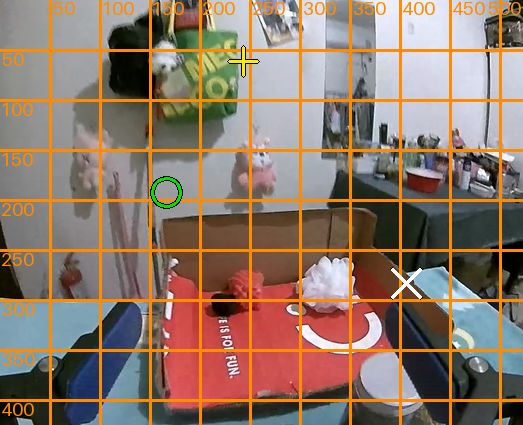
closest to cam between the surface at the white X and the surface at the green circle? the surface at the white X
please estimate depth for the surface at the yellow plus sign 120.8 centimeters
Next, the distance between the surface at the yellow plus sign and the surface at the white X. 116.7 centimeters
